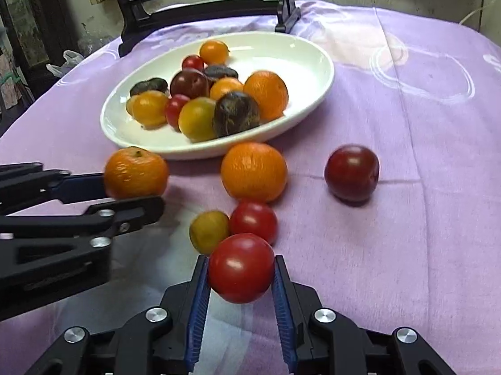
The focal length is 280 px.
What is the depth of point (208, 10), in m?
0.446
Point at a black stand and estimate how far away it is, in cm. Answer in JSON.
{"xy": [139, 22], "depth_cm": 50.1}
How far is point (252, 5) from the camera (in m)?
0.414
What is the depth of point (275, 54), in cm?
31.8
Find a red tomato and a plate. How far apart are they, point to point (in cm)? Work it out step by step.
Red tomato: at (240, 268), depth ≈ 10.5 cm
Plate: at (300, 62), depth ≈ 29.3 cm
Gap in the image plane ≈ 19.7 cm
Depth gap = 29.3 − 10.5 = 18.8 cm
Straight-line distance = √(gap in the image plane² + depth gap²) = √(19.7² + 18.8²) = 27.2 cm
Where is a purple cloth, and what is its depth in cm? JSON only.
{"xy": [471, 245], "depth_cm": 13.9}
